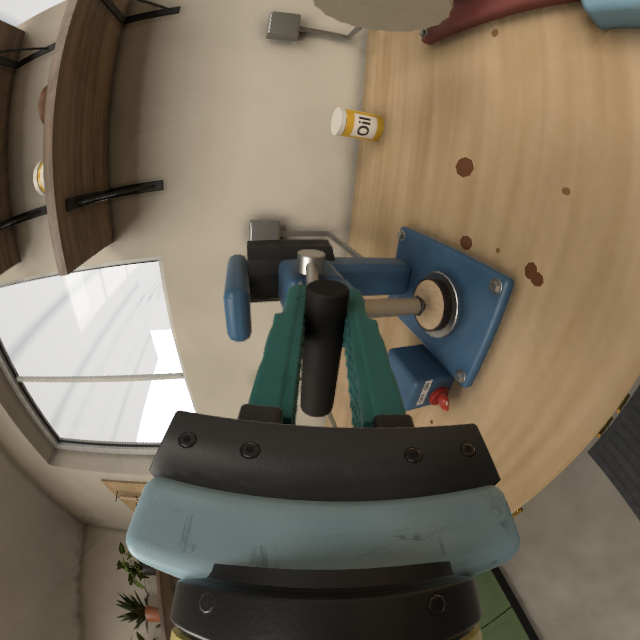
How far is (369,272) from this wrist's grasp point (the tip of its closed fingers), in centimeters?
22.2

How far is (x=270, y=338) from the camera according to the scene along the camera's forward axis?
11.0 centimetres

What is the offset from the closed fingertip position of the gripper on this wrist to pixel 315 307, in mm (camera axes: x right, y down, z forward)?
(-5, 7, -39)

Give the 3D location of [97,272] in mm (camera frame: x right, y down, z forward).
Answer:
(-2289, -489, 2129)

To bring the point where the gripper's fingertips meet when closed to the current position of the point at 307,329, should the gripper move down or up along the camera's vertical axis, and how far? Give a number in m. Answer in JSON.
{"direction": "down", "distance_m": 0.018}

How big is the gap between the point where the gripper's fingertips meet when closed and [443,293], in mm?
197

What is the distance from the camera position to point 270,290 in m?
0.365

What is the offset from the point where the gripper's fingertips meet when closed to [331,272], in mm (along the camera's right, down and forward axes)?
(11, -43, 150)

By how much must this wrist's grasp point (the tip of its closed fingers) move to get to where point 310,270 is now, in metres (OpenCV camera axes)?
(-0.012, -0.036, 0.099)

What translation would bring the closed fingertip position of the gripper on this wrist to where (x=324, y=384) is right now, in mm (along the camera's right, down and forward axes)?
(0, 50, -16)

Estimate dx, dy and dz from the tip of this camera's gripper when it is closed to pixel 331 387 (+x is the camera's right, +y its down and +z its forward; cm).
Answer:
(0.4, 5.2, -1.1)

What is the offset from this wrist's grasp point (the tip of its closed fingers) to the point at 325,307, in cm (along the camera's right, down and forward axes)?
(0.0, 0.7, -4.1)

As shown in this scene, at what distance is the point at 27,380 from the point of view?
69.5cm

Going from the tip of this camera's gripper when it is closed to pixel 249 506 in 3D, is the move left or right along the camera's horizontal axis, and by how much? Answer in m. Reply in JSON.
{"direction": "left", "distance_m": 0.016}

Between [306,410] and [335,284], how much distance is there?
8.2 centimetres

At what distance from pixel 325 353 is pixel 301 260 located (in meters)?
0.173

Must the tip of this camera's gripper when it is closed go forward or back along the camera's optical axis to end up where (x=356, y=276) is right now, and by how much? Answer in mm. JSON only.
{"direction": "forward", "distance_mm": 203}

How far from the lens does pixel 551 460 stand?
0.592 ft

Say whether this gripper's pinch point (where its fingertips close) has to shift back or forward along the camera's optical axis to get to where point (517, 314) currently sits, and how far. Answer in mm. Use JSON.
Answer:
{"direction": "forward", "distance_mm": 69}
